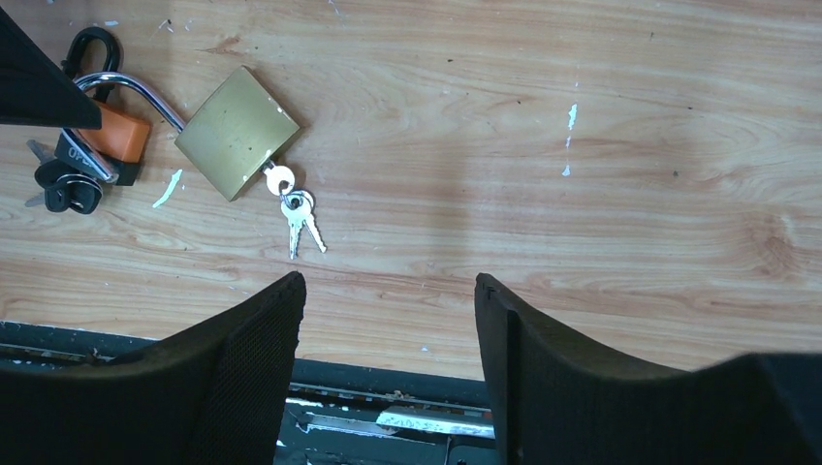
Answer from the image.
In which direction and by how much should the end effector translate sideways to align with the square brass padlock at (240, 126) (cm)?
left by 9.8
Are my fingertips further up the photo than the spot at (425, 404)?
yes
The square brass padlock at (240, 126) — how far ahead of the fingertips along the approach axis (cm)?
13.4
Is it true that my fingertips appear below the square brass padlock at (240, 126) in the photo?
yes
